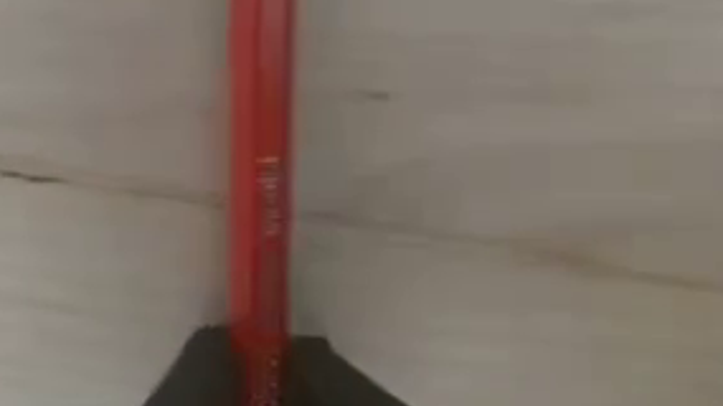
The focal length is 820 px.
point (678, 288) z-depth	109 mm.
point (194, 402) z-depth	80 mm.
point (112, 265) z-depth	92 mm.
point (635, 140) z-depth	102 mm.
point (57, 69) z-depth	85 mm.
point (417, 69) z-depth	94 mm.
